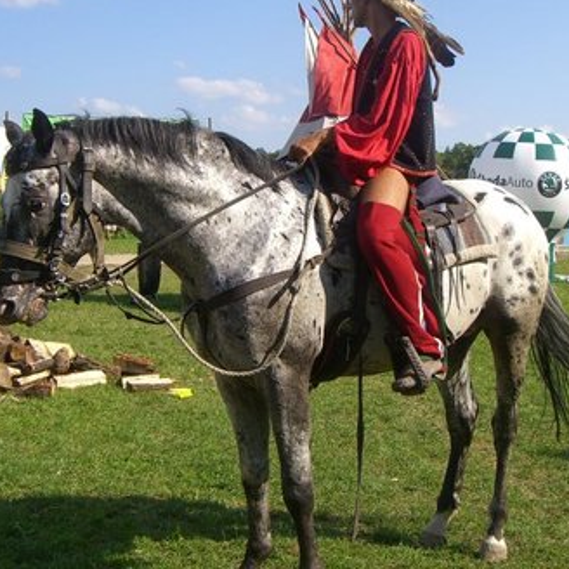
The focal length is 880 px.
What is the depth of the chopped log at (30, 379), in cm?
872.7
